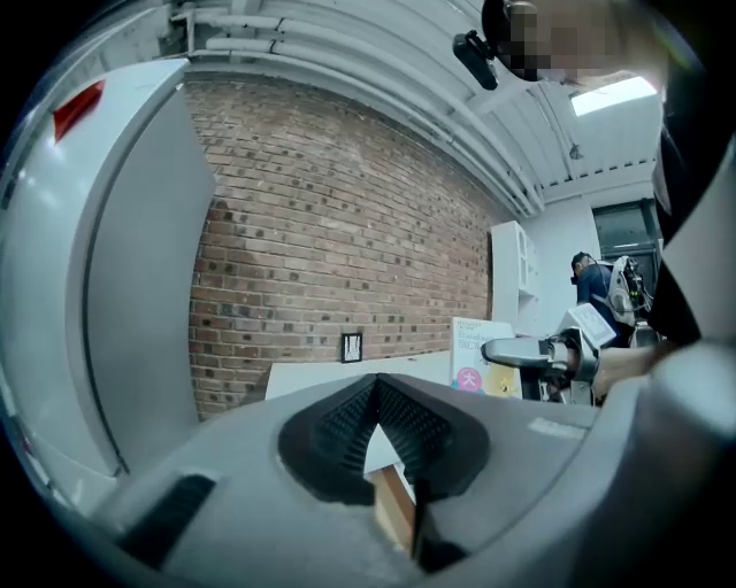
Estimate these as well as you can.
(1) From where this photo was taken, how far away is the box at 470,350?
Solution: about 19.5 centimeters
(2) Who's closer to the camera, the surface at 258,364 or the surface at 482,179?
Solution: the surface at 258,364
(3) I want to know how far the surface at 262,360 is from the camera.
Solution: about 67.5 centimeters
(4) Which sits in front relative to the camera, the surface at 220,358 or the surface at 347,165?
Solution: the surface at 220,358
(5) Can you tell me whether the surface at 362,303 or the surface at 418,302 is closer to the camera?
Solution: the surface at 362,303
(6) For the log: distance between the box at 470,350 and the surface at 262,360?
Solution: about 82.1 centimeters
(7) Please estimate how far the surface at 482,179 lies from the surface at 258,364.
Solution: about 265.8 centimeters
